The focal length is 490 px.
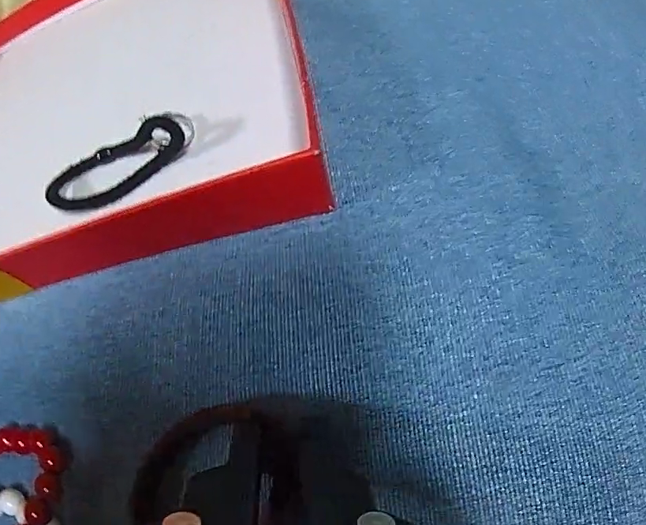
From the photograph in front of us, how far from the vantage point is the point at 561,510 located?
0.345 ft

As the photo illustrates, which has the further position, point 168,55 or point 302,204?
point 168,55

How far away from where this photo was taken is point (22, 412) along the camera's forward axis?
0.145 meters

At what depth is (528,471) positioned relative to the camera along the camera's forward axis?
11.2 cm

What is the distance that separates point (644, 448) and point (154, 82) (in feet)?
0.825

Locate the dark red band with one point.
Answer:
(176,448)

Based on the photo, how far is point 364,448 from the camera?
123mm

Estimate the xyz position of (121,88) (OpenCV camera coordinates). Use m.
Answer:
(-0.103, -0.094, 0.226)

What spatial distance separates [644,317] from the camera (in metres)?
0.128

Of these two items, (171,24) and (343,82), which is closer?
(343,82)

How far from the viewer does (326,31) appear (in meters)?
0.231

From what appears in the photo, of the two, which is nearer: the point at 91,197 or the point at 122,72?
the point at 91,197

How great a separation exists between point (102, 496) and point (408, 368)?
10.1cm

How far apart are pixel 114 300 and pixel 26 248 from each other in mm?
38

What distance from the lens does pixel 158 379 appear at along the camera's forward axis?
0.144m

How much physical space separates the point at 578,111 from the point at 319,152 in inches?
4.68

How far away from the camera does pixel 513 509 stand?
0.354 ft

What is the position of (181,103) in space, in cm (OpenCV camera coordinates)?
(-6.3, -7.4, 20.7)
